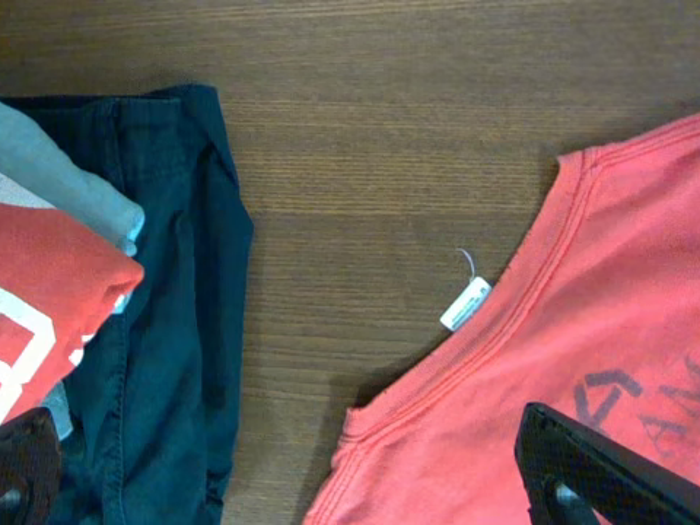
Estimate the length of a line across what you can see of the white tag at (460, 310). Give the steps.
Physical size ≈ 3.3 cm
Edges: (447, 327), (485, 282)
Size in pixels = sqrt((485 - 447)^2 + (327 - 282)^2) = 59 px
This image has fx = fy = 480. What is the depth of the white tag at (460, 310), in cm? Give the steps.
Distance from the camera = focal length * physical size / size in pixels = 480 * 3.3 / 59 = 26.8 cm
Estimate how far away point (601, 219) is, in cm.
25.6
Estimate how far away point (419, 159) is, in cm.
27.2
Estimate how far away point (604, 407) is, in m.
0.25
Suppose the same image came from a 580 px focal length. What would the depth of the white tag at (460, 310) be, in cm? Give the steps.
Distance from the camera = focal length * physical size / size in pixels = 580 * 3.3 / 59 = 32.4 cm
